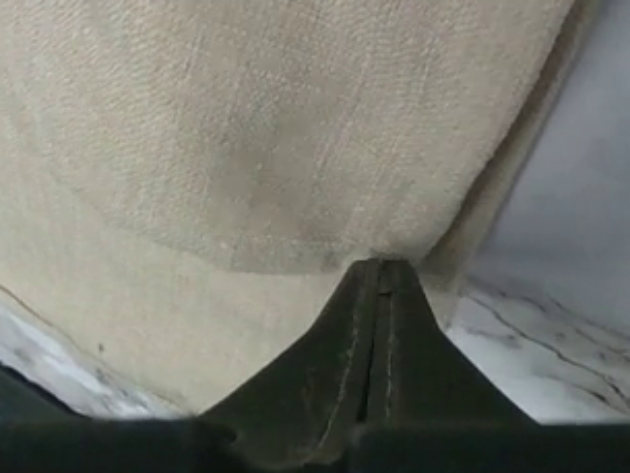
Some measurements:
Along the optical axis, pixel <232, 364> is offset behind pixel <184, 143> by 70 mm.
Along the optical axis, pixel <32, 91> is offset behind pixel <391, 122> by 53 mm.
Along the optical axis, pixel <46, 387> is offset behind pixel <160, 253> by 130 mm.
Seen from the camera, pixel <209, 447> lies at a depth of 40 mm.
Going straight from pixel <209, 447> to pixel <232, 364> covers 189 mm.
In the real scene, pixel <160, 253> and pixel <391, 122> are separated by 95 mm, point to point.
